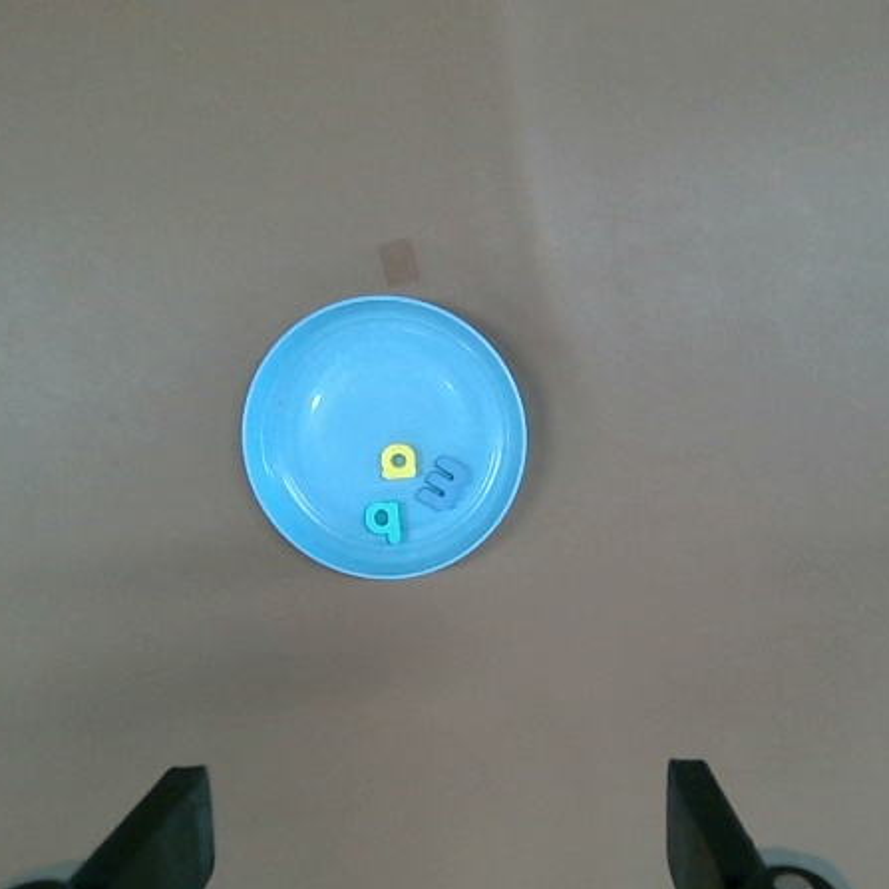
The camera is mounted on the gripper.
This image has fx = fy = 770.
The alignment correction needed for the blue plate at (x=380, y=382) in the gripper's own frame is 6.9cm to the left and 10.1cm up.
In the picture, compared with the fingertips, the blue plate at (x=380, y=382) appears higher.
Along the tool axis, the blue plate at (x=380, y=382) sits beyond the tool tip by 39.5cm.
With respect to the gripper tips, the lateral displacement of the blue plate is 6.9cm to the left.
